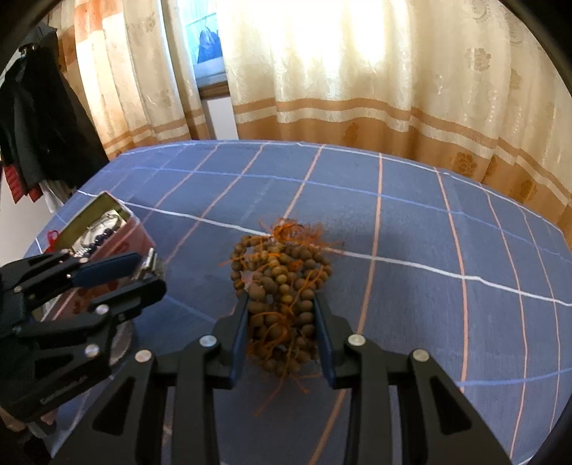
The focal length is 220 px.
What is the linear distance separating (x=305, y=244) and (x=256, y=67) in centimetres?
66.8

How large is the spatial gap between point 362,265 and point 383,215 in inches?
2.78

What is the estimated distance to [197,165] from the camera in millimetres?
321

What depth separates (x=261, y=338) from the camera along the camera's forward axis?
0.337 ft

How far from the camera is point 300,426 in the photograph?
0.317ft

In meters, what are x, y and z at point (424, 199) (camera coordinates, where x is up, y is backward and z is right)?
(0.054, -0.214, 0.172)

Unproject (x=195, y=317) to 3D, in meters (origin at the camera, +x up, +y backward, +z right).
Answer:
(-0.056, -0.154, -0.064)

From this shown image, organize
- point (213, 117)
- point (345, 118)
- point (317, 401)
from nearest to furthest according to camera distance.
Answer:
1. point (317, 401)
2. point (345, 118)
3. point (213, 117)

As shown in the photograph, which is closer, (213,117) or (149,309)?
(149,309)

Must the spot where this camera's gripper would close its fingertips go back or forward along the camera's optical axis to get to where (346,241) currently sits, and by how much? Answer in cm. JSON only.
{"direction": "forward", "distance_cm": 5.9}

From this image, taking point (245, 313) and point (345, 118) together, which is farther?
point (345, 118)

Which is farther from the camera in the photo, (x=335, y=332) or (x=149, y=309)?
(x=149, y=309)

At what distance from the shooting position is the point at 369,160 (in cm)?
27.3

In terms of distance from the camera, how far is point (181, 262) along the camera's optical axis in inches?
7.55

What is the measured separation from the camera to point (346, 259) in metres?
0.175

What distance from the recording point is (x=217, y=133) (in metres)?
0.823

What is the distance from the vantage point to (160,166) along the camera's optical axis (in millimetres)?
350

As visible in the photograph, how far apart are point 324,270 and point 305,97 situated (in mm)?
585

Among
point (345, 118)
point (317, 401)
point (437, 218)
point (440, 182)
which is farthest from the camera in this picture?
point (345, 118)

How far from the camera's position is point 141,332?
0.477 ft

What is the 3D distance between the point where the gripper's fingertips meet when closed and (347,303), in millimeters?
53

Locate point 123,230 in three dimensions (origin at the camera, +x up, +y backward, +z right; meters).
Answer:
(0.014, -0.169, -0.146)

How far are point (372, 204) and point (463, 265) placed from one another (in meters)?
0.117

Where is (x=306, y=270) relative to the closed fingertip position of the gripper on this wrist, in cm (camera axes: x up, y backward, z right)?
(2.1, 0.0, 1.6)

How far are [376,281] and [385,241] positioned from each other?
44 millimetres

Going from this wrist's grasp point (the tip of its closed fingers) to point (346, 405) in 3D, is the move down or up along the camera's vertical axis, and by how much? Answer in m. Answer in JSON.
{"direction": "down", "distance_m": 0.061}

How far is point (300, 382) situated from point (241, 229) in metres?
0.148
